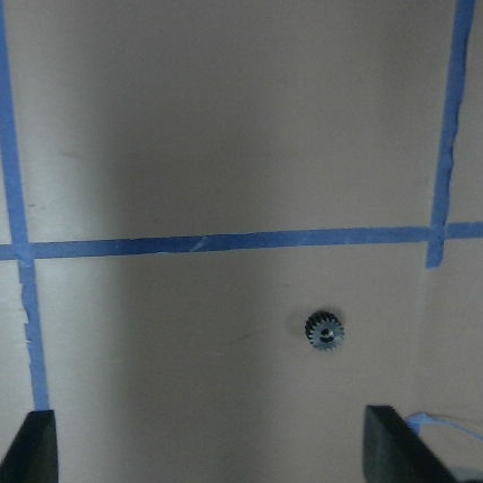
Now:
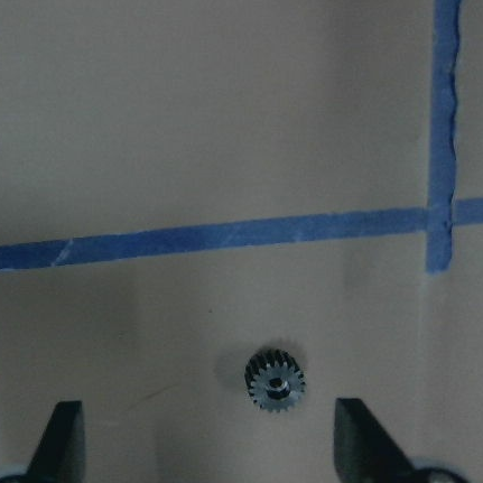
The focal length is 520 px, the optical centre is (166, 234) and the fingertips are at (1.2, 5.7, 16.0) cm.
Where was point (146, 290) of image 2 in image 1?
[247, 270]
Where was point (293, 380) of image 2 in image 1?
[336, 330]
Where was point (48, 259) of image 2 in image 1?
[189, 247]
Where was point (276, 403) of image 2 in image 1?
[324, 345]
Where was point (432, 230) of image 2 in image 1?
[431, 241]
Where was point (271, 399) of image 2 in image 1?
[322, 342]
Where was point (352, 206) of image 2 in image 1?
[382, 224]
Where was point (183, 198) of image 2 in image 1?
[275, 213]
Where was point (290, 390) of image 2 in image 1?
[334, 337]
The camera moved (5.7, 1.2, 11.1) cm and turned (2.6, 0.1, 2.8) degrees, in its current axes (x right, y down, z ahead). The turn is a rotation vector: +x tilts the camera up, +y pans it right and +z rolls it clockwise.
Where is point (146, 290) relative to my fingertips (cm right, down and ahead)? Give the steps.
Same point in image 1: (247, 270)
Lens distortion: small
Without the rotation = (247, 270) rotated by (-2.6, -0.1, -2.8) degrees = (249, 290)
Parallax in x = 249 - 146 = 103 px
Pixels from centre = 249 - 166 = 83 px
Depth = (focal length * move right - pixels from centre * move ahead) / parallax = (520 * 5.7 - 83 * 11.1) / 103 = (2964 - 921.3) / 103 = 2042.7 / 103 = 19.8 cm
Right of the camera = (x - centre x) * depth / focal length = (146 - 166) * 19.8 / 520 = -0.8 cm
Down from the camera = (y - centre y) * depth / focal length = (290 - 234) * 19.8 / 520 = 2.1 cm
From the fingertips = (right, down, depth) - fingertips = (-0.8, 2.1, 19.8) - (1.2, 5.7, 16.0) = (-2.0, -3.6, 3.8) cm
Between the fingers? no
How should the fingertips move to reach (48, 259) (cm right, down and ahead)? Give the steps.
Same point in image 1: (189, 247)
Lens distortion: small
Without the rotation = (189, 247) rotated by (-2.6, -0.1, -2.8) degrees = (189, 270)
Parallax in x = 189 - 48 = 141 px
Pixels from centre = 189 - 166 = 23 px
Depth = (focal length * move right - pixels from centre * move ahead) / parallax = (520 * 5.7 - 23 * 11.1) / 141 = (2964 - 255.3) / 141 = 2708.7 / 141 = 19.2 cm
Right of the camera = (x - centre x) * depth / focal length = (48 - 166) * 19.2 / 520 = -4.4 cm
Down from the camera = (y - centre y) * depth / focal length = (259 - 234) * 19.2 / 520 = 0.9 cm
From the fingertips = (right, down, depth) - fingertips = (-4.4, 0.9, 19.2) - (1.2, 5.7, 16.0) = (-5.6, -4.8, 3.2) cm
Between the fingers? no
